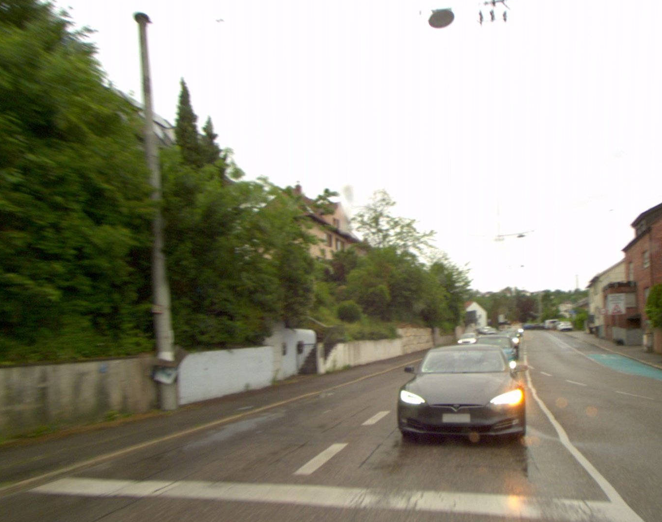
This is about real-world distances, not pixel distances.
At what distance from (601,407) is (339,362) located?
13722 millimetres

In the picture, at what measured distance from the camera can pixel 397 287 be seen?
112 ft

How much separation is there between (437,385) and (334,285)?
25041mm

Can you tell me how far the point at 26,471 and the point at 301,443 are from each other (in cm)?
389

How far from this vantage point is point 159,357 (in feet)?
35.1

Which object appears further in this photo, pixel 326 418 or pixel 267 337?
pixel 267 337

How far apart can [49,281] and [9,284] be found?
3.61ft

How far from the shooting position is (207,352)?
43.0ft

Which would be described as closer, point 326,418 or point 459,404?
point 459,404

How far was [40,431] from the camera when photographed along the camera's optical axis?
26.4 feet

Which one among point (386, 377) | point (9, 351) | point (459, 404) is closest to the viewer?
point (459, 404)

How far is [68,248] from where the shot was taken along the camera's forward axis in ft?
29.7

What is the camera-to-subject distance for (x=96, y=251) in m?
9.17

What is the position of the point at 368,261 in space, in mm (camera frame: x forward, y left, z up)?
(37385, -3291, -180)

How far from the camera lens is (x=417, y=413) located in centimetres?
645

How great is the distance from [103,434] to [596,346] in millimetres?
37657

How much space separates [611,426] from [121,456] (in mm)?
8568

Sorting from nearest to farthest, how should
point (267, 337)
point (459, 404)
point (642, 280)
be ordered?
1. point (459, 404)
2. point (267, 337)
3. point (642, 280)

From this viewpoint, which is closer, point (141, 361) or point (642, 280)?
point (141, 361)

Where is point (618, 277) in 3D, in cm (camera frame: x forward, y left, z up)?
(4547, -3077, -164)

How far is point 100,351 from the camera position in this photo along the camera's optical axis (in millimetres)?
9738

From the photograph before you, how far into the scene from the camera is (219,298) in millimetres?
13194

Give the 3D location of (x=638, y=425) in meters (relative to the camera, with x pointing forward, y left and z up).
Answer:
(7.59, -5.91, -3.07)
